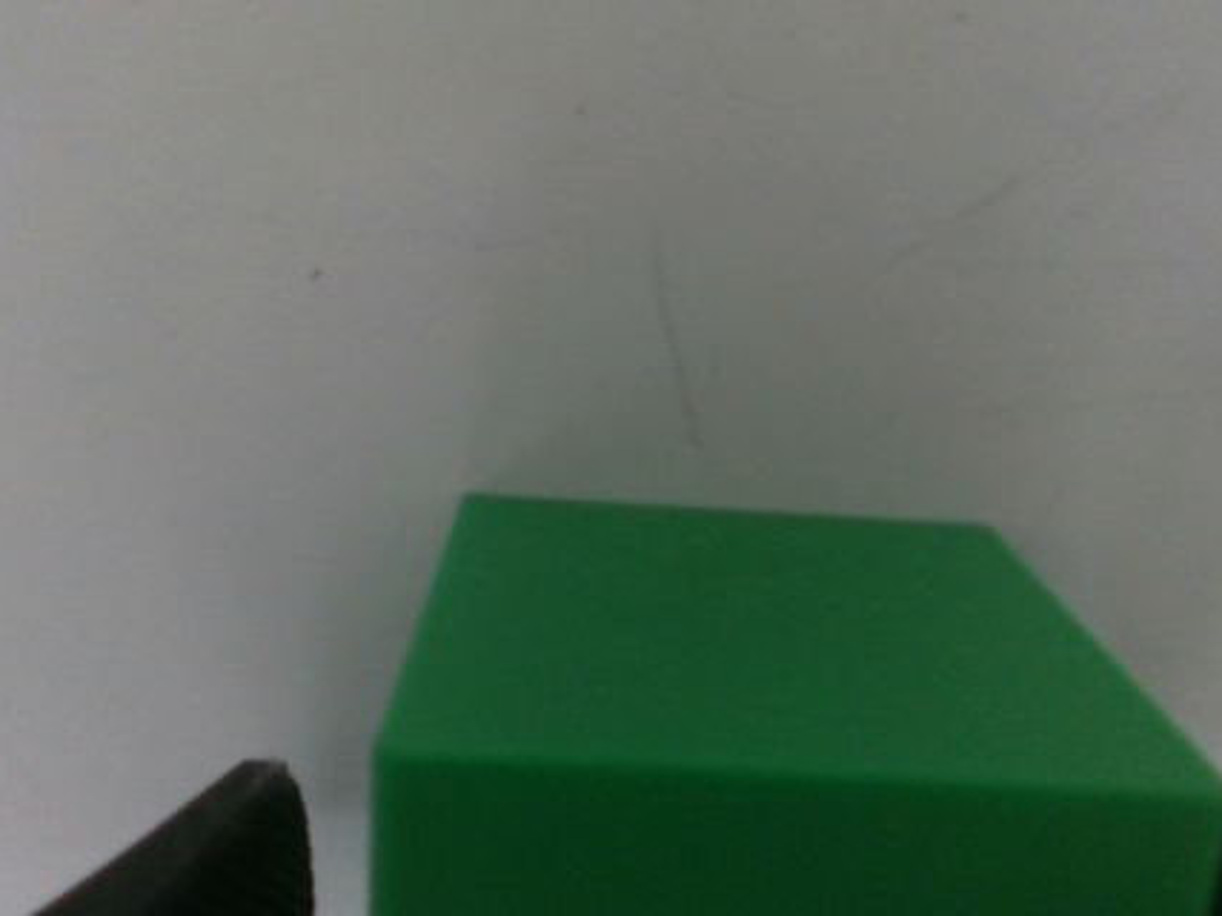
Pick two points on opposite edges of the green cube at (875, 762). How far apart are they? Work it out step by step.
Physical size: about 6.0 cm
Endpoints: (373, 762), (1206, 762)
Size in the image = 1206 - 373 = 833 px
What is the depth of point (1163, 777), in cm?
9.1
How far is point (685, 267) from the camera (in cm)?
11.8
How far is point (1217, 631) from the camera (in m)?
0.131
